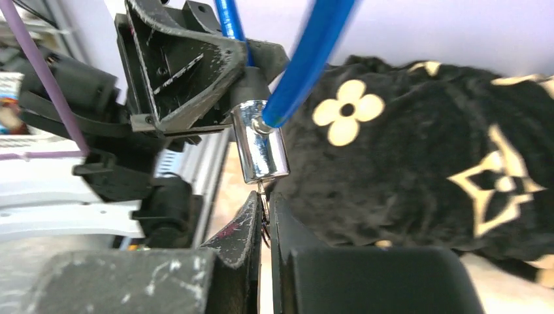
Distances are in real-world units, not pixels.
Q1. Please give distance of the spot at pixel (x=502, y=256) from the spot at pixel (x=191, y=14).
A1. approx. 545 mm

Q2. Where along the depth axis is the spot at pixel (x=191, y=14), counting from the camera?
A2. approx. 209 mm

Q3. For the spot at pixel (x=106, y=154) and the spot at pixel (x=132, y=68), whose distance to the camera is larger?
A3. the spot at pixel (x=106, y=154)

Q4. What depth does the camera see the spot at pixel (x=502, y=256) at?
A4. approx. 439 mm

Q5. Give me the depth of the spot at pixel (x=173, y=50).
A5. approx. 179 mm

Q6. What's the camera depth reading for the spot at pixel (x=115, y=50)?
A6. approx. 561 mm

